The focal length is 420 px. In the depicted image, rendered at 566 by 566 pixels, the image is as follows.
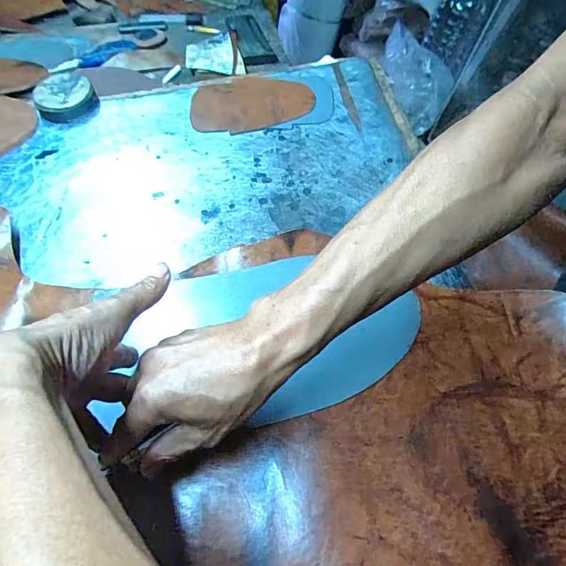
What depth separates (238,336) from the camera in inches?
10.84

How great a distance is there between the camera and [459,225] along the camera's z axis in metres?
0.27

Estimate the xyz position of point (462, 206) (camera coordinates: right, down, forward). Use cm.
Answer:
(11.2, -4.8, 26.3)

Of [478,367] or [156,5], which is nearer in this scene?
[478,367]

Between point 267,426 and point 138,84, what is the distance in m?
0.54

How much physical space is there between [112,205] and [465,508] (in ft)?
1.47

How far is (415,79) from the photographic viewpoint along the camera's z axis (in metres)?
1.62

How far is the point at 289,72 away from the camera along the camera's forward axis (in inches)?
23.56

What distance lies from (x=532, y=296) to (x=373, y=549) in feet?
0.83

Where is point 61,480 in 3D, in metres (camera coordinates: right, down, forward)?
(-0.066, 0.059, 0.125)

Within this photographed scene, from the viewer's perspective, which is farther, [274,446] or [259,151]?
[259,151]

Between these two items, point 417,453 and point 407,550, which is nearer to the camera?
point 407,550

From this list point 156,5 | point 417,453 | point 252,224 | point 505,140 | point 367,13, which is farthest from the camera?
point 367,13

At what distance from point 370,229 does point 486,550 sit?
0.24 m

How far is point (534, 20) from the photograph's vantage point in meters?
1.55

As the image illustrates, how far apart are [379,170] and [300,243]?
0.14 meters

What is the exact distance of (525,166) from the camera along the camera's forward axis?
0.26 metres

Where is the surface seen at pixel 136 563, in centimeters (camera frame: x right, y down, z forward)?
(-3.7, 7.1, 10.7)

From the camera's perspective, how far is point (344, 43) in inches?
76.74

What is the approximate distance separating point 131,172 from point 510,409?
1.532ft

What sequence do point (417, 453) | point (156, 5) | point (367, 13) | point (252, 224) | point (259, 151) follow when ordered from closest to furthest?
point (417, 453) < point (252, 224) < point (259, 151) < point (156, 5) < point (367, 13)

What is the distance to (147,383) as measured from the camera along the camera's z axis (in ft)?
0.85

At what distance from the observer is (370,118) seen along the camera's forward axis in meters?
0.54
